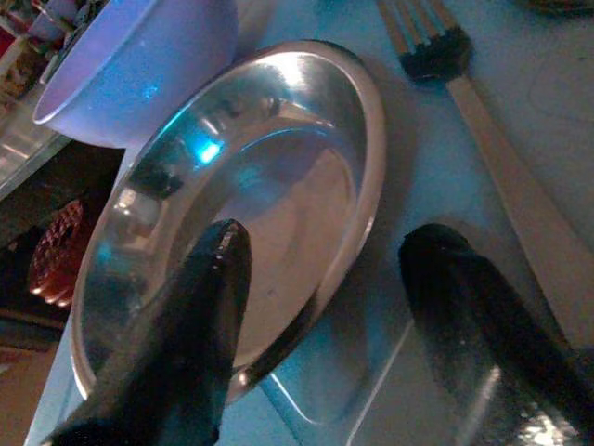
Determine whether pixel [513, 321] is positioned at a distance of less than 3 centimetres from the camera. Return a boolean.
False
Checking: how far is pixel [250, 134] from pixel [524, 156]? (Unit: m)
That's roughly 0.119 metres.
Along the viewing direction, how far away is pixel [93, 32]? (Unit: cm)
It's about 26.5 centimetres away.
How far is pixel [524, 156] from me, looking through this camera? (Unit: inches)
Estimated at 3.7 inches.
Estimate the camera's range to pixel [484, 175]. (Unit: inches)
I'd say 3.8 inches.
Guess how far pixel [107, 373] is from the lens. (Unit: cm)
Depth: 5.8 centimetres.
